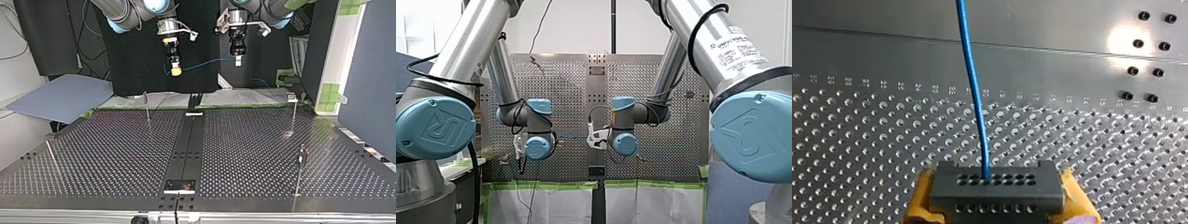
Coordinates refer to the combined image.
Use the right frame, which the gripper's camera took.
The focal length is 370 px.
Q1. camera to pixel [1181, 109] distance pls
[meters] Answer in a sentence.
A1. From where the picture was taken, pixel [1181, 109] is about 0.449 metres away.

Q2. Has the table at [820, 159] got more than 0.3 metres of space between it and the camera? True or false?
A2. true

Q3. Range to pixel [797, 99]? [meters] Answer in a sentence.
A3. Relative to the camera, pixel [797, 99] sits at a depth of 0.440 metres.

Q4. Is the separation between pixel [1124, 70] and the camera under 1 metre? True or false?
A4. true

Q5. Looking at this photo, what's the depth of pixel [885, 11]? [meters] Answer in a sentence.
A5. The image puts pixel [885, 11] at a depth of 0.417 metres.

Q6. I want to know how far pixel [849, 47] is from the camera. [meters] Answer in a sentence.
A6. Pixel [849, 47] lies at roughly 0.426 metres from the camera.

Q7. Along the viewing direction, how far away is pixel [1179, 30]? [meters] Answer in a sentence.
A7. Relative to the camera, pixel [1179, 30] sits at a depth of 0.425 metres.

